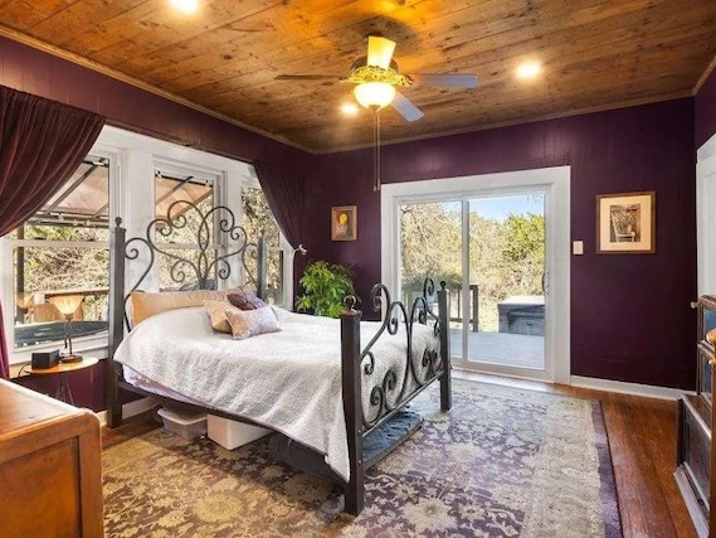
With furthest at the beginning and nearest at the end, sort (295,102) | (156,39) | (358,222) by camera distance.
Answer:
(358,222)
(295,102)
(156,39)

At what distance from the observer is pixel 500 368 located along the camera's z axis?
14.5ft

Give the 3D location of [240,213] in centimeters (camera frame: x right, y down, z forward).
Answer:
(-122, -58, 435)

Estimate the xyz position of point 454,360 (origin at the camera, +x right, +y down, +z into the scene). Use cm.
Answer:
(110, 104, 469)

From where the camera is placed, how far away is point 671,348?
3612 millimetres

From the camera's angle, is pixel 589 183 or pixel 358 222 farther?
pixel 358 222

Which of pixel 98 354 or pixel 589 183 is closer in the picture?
pixel 98 354

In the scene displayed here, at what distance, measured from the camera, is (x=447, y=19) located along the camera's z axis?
2.41 meters

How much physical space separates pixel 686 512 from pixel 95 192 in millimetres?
4216

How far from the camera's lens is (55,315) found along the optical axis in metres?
2.95

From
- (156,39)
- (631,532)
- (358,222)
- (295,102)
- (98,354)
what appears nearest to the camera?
(631,532)

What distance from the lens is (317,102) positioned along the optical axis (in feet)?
12.3

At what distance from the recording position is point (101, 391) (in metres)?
3.15

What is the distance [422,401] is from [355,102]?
8.82 ft

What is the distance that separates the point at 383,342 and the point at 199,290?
1.91m

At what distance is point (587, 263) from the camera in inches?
156

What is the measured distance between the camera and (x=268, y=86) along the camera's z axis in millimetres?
3383

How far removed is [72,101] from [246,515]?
2878mm

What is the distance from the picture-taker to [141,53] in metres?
2.84

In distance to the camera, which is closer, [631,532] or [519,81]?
[631,532]

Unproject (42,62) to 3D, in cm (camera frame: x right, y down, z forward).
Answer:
(-205, -134, 273)

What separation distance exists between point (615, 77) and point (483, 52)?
1.23 m

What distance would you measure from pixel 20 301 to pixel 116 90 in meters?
1.66
